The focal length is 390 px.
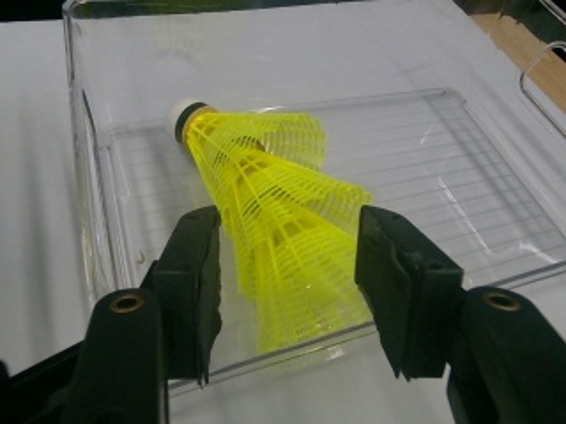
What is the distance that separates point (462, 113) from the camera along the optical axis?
28.8 centimetres

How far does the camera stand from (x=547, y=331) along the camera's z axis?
0.064 m

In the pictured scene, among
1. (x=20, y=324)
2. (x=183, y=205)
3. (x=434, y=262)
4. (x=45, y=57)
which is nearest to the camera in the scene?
(x=434, y=262)

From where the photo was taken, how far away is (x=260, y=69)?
266mm

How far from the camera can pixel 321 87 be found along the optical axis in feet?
0.886

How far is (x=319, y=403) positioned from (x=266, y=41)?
242mm

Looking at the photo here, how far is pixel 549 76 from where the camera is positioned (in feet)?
1.132

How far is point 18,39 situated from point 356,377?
278 millimetres

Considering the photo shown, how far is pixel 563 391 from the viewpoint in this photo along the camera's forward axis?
5.3cm

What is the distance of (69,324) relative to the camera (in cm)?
15.5

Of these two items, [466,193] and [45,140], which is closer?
[45,140]

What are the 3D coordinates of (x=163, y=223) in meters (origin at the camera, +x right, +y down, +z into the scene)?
(-0.060, 0.006, 0.189)

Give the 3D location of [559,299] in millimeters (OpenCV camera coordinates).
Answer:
(149, 47, 217)

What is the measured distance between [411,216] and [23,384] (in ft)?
0.674

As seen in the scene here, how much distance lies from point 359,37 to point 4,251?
28.5 centimetres

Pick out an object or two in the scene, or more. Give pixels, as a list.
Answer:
- yellow shuttlecock [280, 204]
- clear plastic tray [85, 159]

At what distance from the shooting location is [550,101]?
324mm

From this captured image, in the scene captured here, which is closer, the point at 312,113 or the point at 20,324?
the point at 20,324
